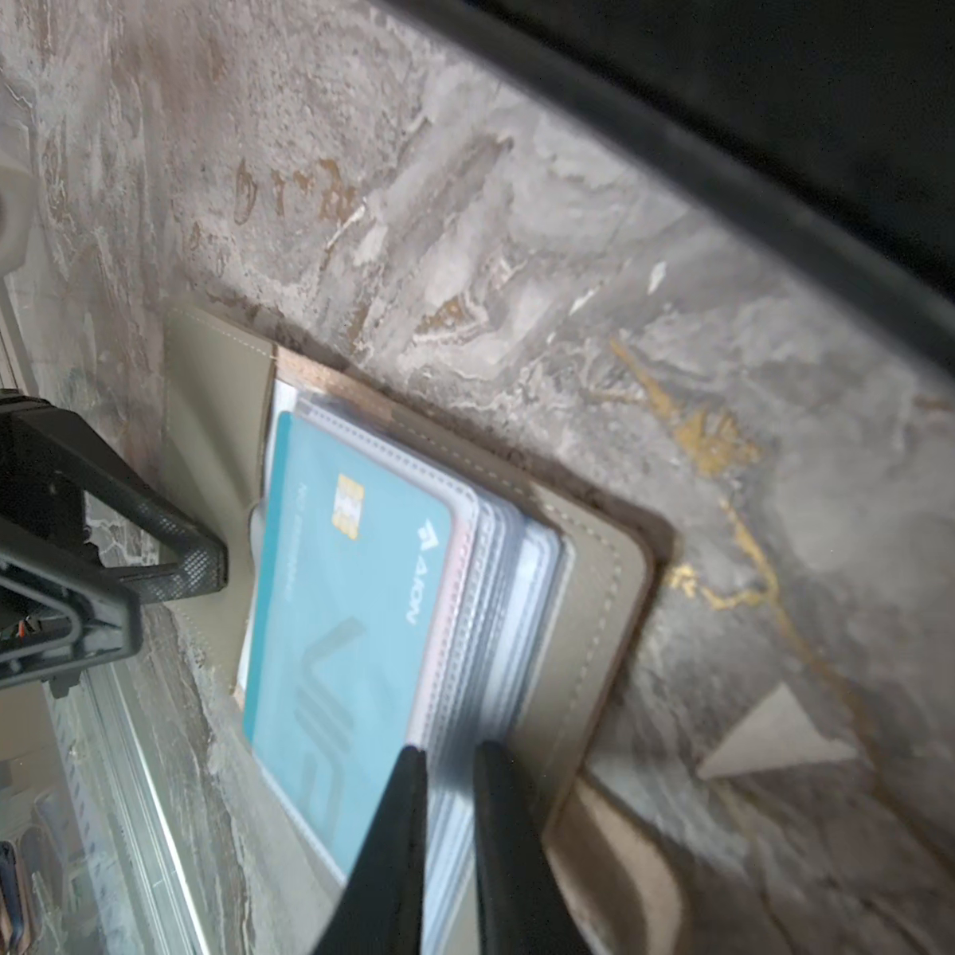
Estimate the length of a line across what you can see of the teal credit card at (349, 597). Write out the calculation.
Real size ≈ 8.5 cm
Edges: (321, 844), (366, 456)
Apparent size = √((366 - 321)² + (844 - 456)²) = 391 px
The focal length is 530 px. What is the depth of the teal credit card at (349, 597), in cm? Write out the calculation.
Distance from the camera = focal length · real size / apparent size = 530 · 8.5 / 391 = 11.5 cm
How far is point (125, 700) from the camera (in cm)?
25.2
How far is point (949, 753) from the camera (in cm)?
5.9
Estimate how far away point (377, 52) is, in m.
0.113
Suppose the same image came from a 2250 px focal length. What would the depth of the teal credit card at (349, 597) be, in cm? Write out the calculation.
Distance from the camera = focal length · real size / apparent size = 2250 · 8.5 / 391 = 48.9 cm
